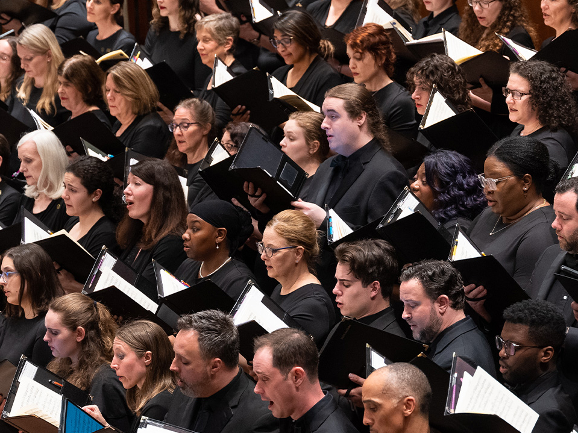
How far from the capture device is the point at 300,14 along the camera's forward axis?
9.29 metres

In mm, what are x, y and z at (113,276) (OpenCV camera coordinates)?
(-658, 223, 7156)

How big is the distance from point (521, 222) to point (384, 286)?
511 mm

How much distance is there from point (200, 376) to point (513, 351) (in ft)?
3.48

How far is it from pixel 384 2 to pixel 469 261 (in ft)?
13.8

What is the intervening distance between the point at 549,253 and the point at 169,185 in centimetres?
260

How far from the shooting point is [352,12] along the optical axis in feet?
35.3

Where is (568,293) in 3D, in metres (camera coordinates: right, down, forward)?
(0.84, 0.23, 5.79)

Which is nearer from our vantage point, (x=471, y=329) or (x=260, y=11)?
(x=471, y=329)

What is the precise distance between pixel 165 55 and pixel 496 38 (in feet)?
9.16

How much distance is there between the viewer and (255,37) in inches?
427

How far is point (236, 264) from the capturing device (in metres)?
7.52

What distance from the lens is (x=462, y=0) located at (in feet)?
41.8

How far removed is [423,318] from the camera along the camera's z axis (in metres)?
5.83

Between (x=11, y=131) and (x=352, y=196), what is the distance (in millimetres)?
3865

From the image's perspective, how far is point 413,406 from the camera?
4.96 meters

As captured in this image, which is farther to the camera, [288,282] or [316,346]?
[288,282]

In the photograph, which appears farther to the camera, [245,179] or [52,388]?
[245,179]

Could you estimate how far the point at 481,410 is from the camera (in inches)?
182

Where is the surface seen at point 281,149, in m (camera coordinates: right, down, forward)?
(-0.03, -0.30, 8.45)

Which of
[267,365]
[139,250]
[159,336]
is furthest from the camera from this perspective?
[139,250]

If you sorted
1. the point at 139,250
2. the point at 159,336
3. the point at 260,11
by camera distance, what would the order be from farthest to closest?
the point at 260,11 → the point at 139,250 → the point at 159,336

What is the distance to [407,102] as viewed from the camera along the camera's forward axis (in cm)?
861
